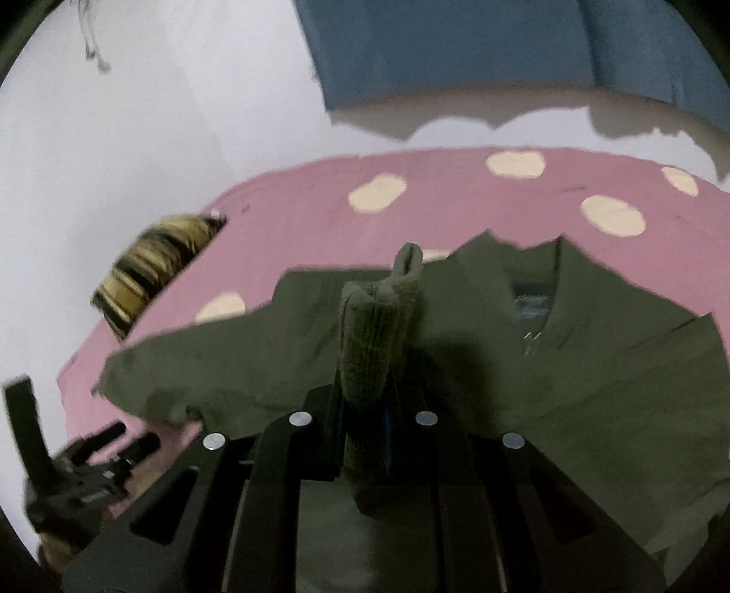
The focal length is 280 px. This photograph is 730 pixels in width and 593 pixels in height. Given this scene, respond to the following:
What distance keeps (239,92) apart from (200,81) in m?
0.229

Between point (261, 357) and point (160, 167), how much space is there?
957 mm

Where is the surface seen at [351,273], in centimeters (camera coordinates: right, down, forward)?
(-1.4, -2.2, 29.2)

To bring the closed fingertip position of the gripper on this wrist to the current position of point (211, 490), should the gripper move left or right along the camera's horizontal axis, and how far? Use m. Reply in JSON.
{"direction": "left", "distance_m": 0.038}

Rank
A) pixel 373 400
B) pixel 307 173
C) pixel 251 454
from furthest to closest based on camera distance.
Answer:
pixel 307 173
pixel 373 400
pixel 251 454

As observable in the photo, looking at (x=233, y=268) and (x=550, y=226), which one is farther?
(x=233, y=268)

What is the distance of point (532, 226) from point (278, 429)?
360 millimetres

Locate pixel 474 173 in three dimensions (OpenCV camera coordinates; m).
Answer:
(0.186, -0.206, 0.423)

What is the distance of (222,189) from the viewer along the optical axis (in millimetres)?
1019

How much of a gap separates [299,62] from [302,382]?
85.8cm

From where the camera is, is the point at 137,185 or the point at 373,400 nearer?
the point at 373,400

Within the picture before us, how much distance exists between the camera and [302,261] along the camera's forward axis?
404 mm

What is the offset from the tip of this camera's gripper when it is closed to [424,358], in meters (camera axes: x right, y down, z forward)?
(0.048, 0.016, 0.094)

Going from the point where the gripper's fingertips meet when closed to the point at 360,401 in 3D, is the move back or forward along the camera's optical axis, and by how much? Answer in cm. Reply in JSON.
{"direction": "back", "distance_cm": 3.7}

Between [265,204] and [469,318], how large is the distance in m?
0.552

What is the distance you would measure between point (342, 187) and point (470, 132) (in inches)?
15.52

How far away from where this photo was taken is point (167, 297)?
0.489 m

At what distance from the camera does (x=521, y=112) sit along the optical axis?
50.9 cm

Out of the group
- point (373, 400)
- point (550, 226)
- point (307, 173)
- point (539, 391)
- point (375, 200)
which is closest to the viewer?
point (373, 400)

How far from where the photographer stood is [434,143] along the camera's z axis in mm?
678

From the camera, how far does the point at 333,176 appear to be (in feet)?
1.906

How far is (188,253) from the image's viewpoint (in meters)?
0.566

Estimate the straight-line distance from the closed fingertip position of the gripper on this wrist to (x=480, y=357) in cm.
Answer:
12.5

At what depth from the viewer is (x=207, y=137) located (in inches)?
34.96

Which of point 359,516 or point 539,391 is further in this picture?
point 539,391

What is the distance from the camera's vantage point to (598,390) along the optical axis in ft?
0.504

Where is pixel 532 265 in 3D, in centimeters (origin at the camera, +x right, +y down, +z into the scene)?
(18.0, -3.1, 26.4)
